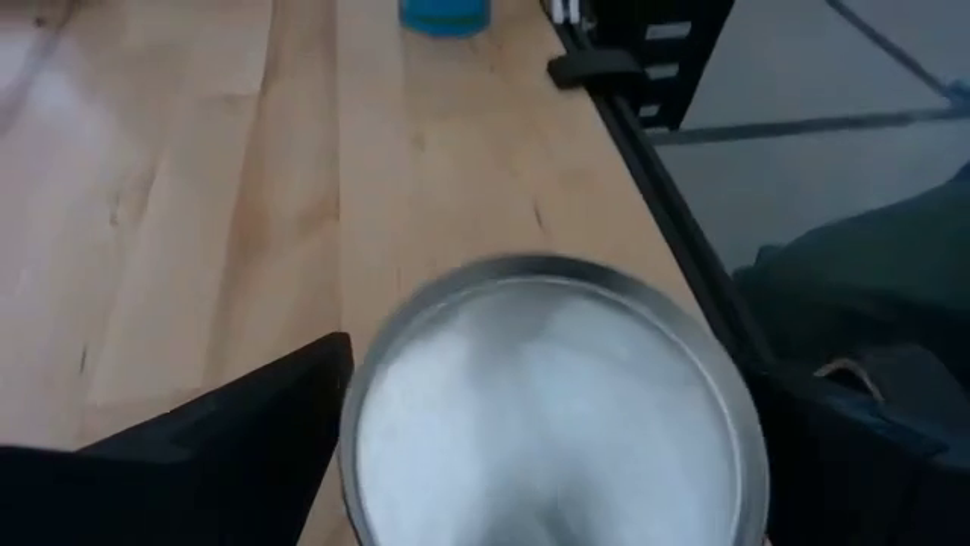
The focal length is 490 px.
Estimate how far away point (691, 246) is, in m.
0.233
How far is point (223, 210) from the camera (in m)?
0.237
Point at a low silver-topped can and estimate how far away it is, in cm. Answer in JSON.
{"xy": [550, 426], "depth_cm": 8.3}
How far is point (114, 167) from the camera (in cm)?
25.1
